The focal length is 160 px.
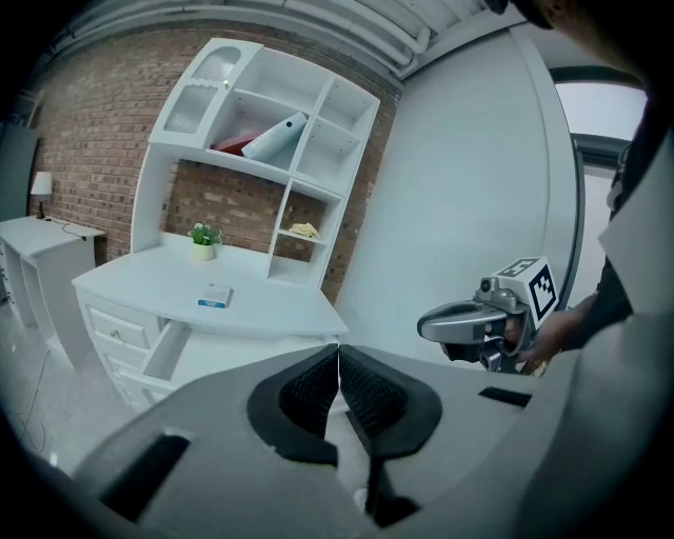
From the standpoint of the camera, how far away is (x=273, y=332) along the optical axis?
0.443 m

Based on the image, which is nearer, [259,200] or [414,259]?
[414,259]

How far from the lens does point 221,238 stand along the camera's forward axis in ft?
2.808

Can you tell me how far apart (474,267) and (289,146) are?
1.083m

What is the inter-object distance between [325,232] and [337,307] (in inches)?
26.58

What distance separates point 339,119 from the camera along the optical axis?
818 mm

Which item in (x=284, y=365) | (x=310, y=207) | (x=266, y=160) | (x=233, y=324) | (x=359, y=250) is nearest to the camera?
(x=284, y=365)

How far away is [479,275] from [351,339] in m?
0.862

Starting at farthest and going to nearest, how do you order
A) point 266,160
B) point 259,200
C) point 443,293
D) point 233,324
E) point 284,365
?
point 259,200, point 266,160, point 443,293, point 233,324, point 284,365

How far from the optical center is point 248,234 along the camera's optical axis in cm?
91.6

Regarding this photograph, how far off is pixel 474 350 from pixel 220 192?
1.204 metres

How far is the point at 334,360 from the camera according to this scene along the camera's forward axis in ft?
0.296

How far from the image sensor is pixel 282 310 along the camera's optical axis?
55.5 cm

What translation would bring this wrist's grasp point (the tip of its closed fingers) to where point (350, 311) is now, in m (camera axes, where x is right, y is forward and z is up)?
(0.092, 1.013, -0.273)

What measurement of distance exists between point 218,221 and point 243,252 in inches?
10.06

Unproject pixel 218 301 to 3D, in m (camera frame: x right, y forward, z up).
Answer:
(-0.366, 0.424, -0.111)

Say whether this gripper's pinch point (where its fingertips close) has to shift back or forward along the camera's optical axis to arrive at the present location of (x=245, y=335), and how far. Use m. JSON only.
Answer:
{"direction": "forward", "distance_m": 0.384}

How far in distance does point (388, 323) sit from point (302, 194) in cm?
93.6

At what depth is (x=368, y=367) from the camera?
0.069 meters

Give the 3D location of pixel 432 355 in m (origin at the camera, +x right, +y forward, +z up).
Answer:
(0.397, 0.551, -0.370)

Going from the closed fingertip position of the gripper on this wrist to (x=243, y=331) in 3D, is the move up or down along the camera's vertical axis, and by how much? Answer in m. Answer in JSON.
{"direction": "down", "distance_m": 0.135}

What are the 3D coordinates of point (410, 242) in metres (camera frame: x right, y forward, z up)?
(0.383, 0.779, 0.122)

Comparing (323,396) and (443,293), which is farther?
(443,293)

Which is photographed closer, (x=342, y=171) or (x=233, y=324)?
(x=233, y=324)

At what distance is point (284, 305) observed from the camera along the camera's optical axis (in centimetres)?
58.8

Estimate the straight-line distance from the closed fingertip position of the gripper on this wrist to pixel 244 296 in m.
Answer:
0.563

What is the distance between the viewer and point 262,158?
61.7 cm
